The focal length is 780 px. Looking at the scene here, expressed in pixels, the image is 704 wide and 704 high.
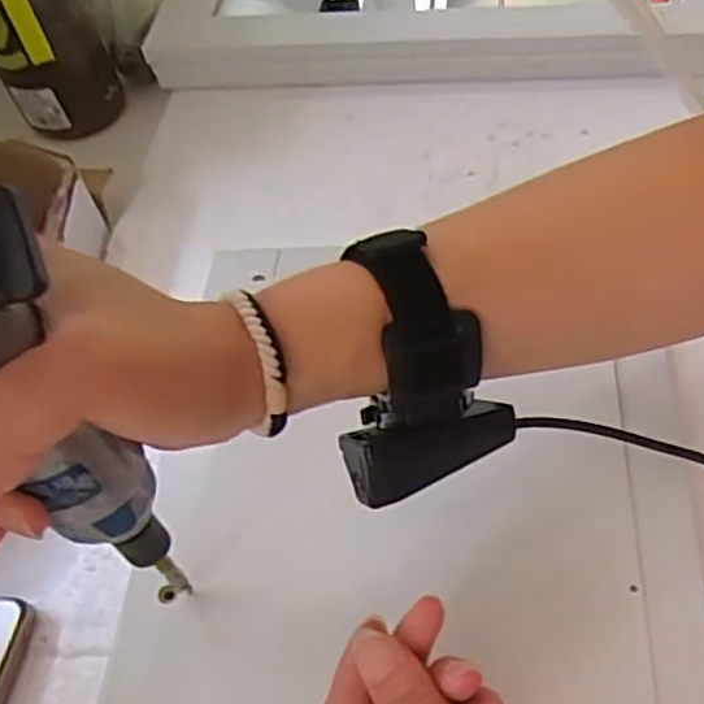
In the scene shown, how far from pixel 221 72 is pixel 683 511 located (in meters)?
0.46

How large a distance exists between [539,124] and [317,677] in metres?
0.39

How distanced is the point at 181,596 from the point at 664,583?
0.21 meters

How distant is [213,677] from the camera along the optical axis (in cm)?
33.1

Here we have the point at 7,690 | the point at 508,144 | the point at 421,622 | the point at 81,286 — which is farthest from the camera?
the point at 508,144

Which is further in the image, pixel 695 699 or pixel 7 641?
pixel 7 641

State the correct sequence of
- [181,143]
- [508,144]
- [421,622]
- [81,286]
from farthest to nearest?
[181,143] > [508,144] > [421,622] > [81,286]

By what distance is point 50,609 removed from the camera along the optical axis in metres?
0.38

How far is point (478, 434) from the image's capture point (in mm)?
318

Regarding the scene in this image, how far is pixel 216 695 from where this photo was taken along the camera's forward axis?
1.073 ft

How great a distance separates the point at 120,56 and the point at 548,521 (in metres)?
0.51

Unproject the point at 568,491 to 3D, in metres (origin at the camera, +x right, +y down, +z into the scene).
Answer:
(0.098, 0.063, 0.336)

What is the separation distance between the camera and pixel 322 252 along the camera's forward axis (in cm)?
47.8

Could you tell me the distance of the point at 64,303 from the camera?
229mm

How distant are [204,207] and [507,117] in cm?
21.6

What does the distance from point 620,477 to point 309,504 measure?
5.53 inches

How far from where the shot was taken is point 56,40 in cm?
58.3

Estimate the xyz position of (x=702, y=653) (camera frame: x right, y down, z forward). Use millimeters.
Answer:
(146, 126, 299)

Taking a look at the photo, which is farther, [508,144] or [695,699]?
[508,144]

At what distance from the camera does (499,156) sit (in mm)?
522

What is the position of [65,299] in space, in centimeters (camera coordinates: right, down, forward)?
(-7.7, -1.4, 22.9)

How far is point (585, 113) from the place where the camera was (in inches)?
21.21

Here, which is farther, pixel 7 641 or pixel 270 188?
pixel 270 188
